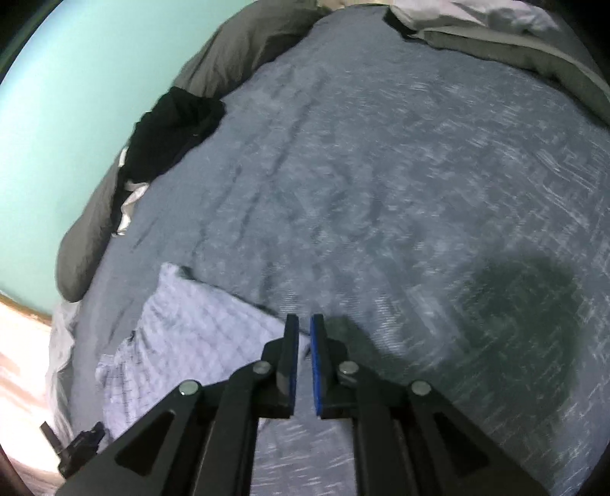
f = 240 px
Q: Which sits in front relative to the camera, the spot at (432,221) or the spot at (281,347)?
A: The spot at (281,347).
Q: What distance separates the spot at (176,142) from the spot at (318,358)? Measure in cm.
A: Around 79.1 centimetres.
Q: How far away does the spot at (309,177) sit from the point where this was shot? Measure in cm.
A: Around 20.6 centimetres.
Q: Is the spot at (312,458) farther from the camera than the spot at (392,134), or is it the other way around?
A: The spot at (392,134).
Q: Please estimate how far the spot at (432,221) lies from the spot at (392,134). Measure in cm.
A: Around 9.6 centimetres.
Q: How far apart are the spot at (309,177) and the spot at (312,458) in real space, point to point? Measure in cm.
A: Around 22.0 centimetres.
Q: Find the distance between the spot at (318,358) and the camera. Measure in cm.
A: Around 8.8 centimetres.
